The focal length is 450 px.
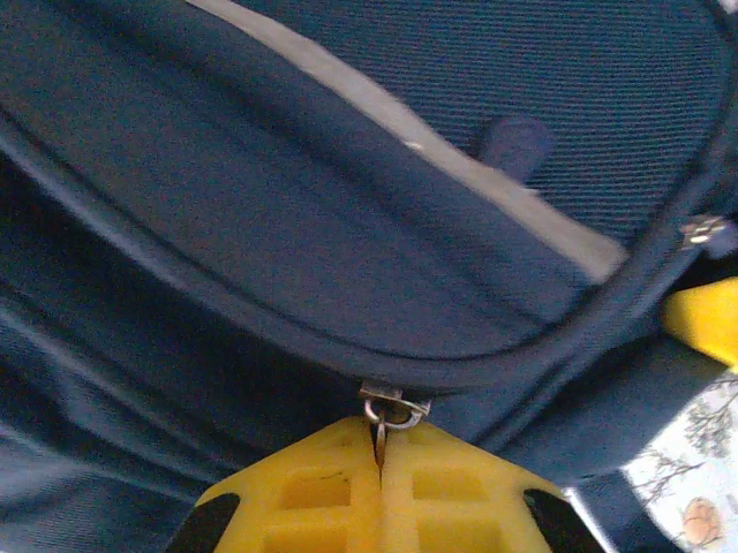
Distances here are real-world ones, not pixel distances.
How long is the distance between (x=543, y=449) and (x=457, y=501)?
0.077m

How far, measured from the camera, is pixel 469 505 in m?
0.060

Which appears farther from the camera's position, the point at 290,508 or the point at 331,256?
the point at 331,256

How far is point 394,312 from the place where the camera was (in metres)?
0.085

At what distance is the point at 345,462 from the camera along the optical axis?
2.86 inches

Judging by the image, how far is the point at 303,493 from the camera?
71 millimetres

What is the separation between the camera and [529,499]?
61mm

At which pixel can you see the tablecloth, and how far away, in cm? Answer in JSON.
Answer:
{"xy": [692, 472], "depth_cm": 19.3}

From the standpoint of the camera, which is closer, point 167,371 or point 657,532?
point 167,371

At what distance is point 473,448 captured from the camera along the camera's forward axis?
0.248ft

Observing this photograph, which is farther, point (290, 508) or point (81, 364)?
point (81, 364)

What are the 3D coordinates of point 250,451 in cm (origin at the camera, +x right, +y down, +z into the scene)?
(-2.8, 4.0, 10.4)

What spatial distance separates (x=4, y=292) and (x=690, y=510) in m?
0.249

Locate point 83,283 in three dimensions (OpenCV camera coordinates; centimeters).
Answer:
(-6.1, 0.1, 9.4)

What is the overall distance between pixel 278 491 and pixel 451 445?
3.0cm

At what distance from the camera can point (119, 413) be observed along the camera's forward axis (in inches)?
3.88

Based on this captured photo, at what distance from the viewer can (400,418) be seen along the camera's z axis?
0.274 feet
